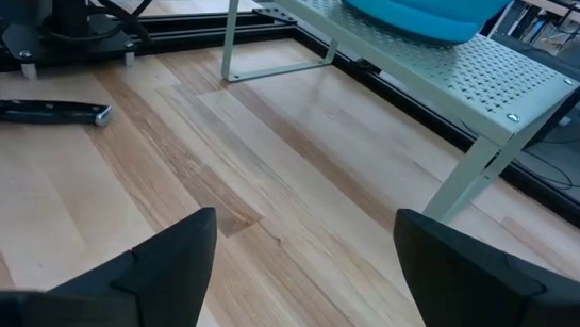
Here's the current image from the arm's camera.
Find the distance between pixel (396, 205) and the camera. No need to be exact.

Pixel (396, 205) sits about 357 mm away.

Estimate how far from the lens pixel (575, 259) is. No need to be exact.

Pixel (575, 259) sits about 370 mm away.

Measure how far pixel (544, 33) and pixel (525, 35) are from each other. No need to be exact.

It's about 120 mm.

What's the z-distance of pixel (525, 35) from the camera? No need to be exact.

I'd say 2756 mm.

